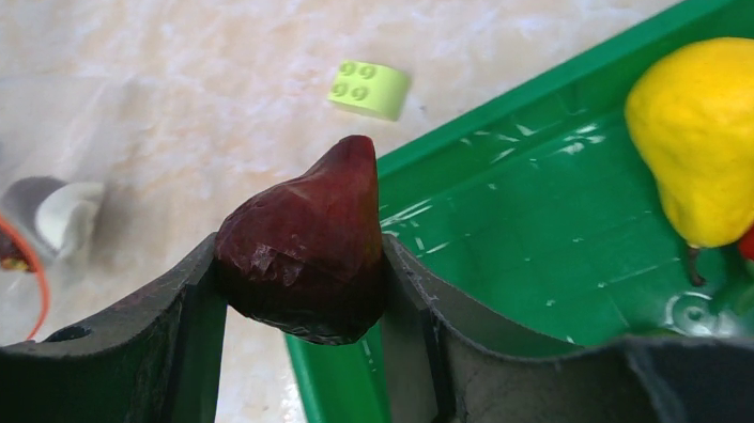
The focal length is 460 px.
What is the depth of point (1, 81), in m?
0.609
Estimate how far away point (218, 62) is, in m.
0.420
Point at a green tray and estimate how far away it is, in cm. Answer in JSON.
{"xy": [520, 206], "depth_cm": 26.7}
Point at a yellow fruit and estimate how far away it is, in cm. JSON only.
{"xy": [699, 96], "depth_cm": 18.1}
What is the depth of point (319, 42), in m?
0.371
